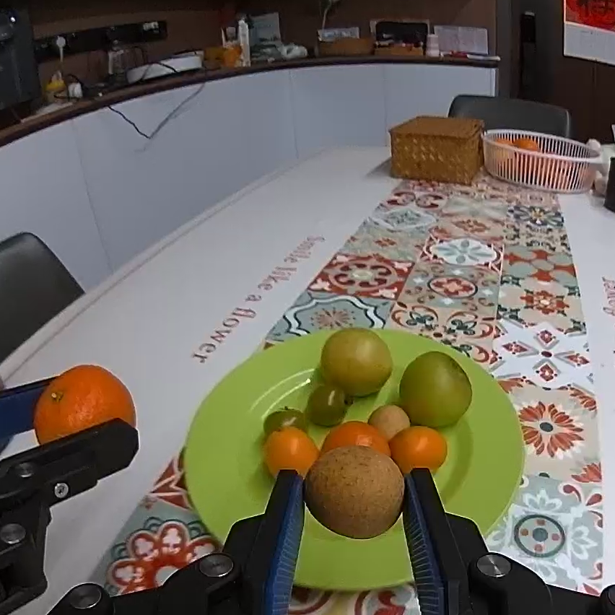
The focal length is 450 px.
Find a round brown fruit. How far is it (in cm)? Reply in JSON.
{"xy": [352, 485], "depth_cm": 11.1}
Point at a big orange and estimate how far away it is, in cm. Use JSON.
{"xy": [87, 394], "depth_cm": 14.0}
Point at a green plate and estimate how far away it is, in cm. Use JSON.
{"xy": [228, 482], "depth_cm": 26.1}
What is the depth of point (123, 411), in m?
0.147
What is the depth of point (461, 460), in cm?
27.2
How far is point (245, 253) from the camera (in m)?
0.557
